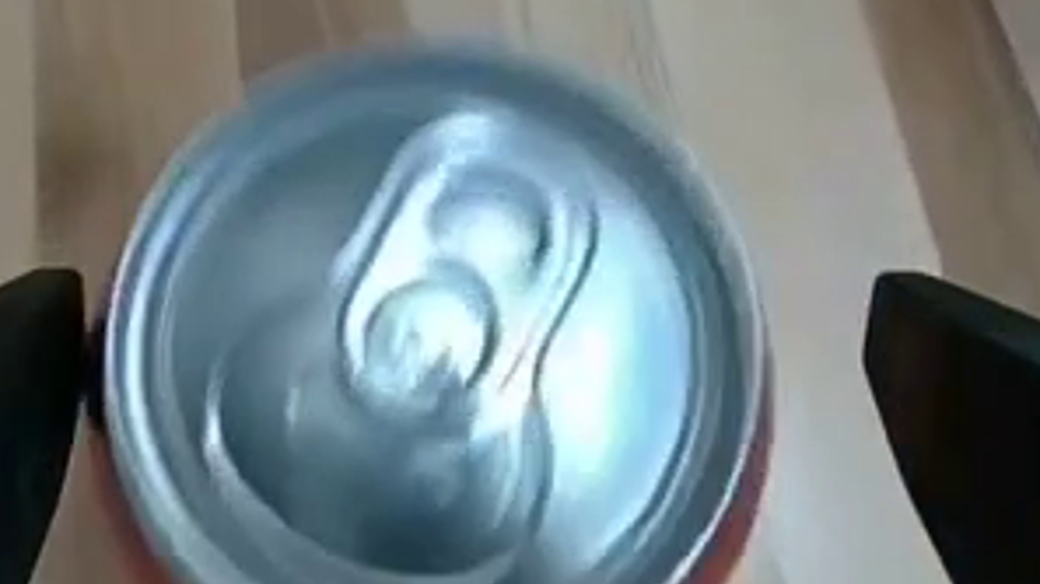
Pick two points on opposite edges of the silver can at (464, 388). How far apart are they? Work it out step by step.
Actual span ≈ 5.5 cm
Edges: (106, 388), (765, 388)
Span in the image = 765 - 106 = 659 px
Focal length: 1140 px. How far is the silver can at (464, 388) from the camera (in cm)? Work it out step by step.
Distance = focal length * actual span / span in the image = 1140 * 5.5 / 659 = 9.5 cm
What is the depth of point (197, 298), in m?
0.098
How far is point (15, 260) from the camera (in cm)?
22.5
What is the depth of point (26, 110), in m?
0.237
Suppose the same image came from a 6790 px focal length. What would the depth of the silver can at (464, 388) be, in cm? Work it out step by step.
Distance = focal length * actual span / span in the image = 6790 * 5.5 / 659 = 56.7 cm
